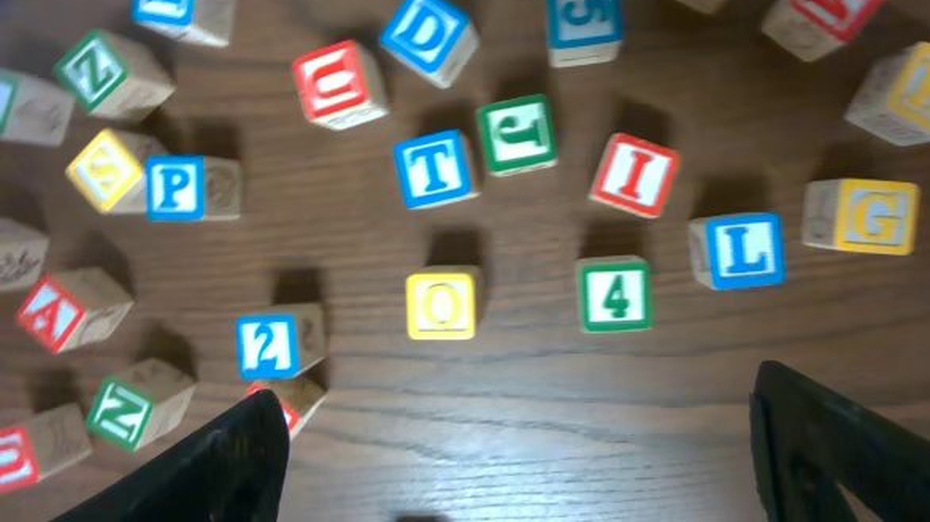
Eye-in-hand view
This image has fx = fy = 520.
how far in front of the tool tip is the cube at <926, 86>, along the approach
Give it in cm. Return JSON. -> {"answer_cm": 14.5}
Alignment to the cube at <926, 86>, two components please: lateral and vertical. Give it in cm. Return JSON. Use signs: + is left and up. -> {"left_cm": -17.2, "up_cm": 3.9}
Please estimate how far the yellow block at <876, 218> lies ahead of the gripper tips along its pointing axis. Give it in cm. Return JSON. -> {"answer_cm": 12.6}
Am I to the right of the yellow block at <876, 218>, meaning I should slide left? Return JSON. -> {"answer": false}
